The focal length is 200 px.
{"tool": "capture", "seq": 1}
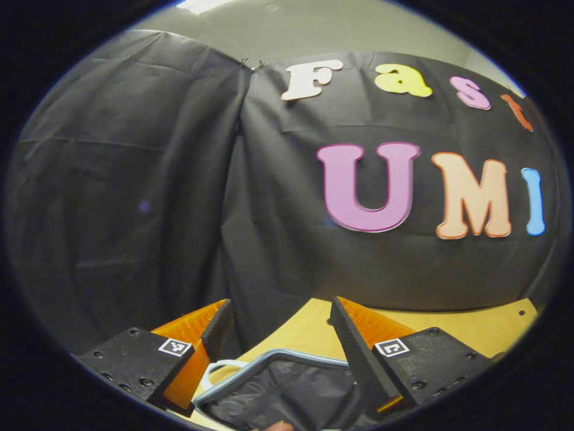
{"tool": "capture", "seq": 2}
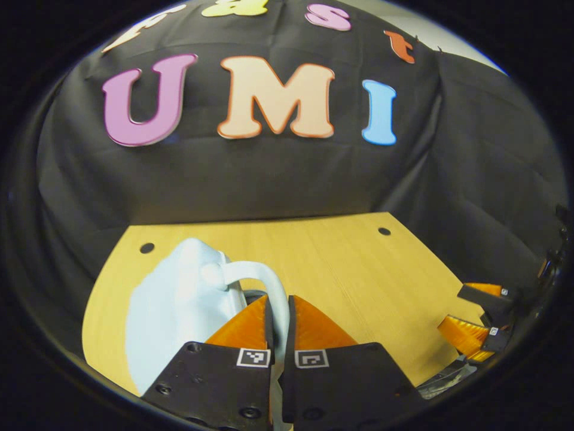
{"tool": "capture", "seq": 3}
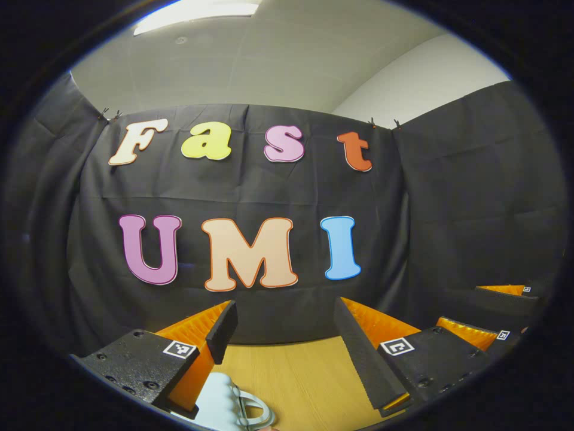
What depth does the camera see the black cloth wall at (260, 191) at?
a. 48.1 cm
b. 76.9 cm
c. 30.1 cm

b

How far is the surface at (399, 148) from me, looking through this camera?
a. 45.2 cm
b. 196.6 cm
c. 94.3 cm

c

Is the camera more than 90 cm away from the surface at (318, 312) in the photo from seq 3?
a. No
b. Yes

a

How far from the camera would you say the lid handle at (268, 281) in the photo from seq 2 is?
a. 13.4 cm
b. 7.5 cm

a

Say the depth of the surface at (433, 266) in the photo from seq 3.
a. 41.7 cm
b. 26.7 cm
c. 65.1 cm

c

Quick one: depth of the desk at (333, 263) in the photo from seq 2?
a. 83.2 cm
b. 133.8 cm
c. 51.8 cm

c

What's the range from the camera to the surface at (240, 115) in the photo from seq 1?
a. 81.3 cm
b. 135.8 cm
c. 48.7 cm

a

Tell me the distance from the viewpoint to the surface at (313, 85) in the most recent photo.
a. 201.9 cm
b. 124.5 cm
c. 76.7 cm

a

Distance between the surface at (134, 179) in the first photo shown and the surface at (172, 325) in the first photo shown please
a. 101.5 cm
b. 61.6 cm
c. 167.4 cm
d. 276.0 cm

b

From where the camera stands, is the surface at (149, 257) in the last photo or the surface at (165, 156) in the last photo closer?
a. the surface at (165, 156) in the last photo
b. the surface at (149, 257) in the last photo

b

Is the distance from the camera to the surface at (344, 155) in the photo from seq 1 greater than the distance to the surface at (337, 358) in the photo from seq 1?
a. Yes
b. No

a

